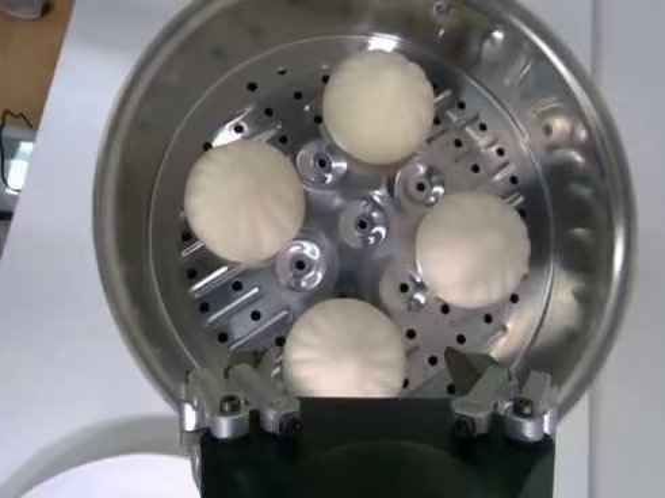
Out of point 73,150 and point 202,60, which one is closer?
point 202,60

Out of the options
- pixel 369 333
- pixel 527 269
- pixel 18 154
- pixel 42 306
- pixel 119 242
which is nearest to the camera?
pixel 119 242

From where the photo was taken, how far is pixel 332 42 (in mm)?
323

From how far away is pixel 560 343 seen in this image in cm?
26.6

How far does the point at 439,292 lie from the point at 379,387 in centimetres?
7.5

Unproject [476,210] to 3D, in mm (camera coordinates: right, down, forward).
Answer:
(90, -24, 274)

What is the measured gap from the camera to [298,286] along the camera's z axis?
294 millimetres

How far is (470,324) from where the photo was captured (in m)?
0.300

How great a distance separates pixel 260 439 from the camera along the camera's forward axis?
13.9cm

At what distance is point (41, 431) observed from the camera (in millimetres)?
398

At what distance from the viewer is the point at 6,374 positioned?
1.325 ft

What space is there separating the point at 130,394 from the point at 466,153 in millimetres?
360

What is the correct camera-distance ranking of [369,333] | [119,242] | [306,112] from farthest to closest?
[306,112], [369,333], [119,242]

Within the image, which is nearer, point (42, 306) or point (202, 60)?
point (202, 60)

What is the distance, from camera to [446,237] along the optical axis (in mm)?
277

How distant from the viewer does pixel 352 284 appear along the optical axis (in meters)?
0.298

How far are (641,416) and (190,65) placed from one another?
52.8 cm

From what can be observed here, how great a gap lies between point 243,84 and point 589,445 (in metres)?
0.471

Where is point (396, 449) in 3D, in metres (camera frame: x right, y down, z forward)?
(0.019, 0.060, 0.131)

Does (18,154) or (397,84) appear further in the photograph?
(18,154)

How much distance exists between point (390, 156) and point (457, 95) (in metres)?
0.079

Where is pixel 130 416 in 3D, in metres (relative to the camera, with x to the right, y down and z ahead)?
(-0.185, 0.153, 0.407)

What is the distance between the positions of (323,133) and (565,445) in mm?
391
